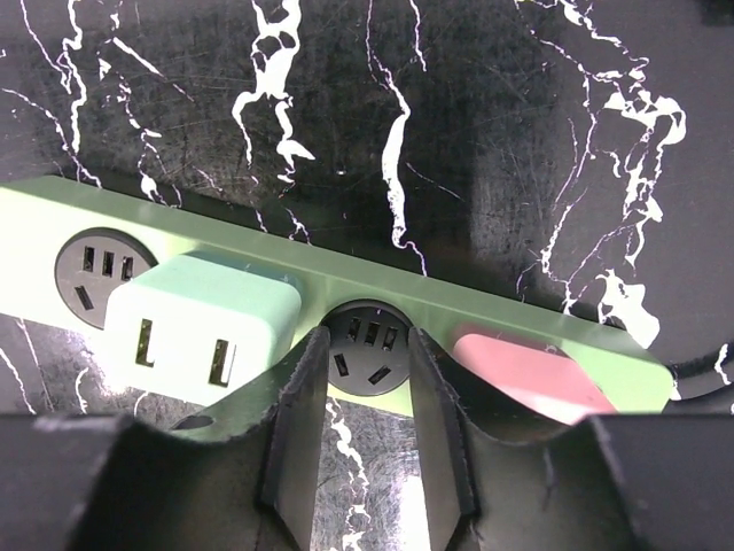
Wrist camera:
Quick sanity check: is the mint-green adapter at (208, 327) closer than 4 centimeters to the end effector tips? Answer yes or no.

No.

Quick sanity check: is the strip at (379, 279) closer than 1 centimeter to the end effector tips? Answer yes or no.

No.

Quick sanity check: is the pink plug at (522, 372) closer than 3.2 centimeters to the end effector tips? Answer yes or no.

No.

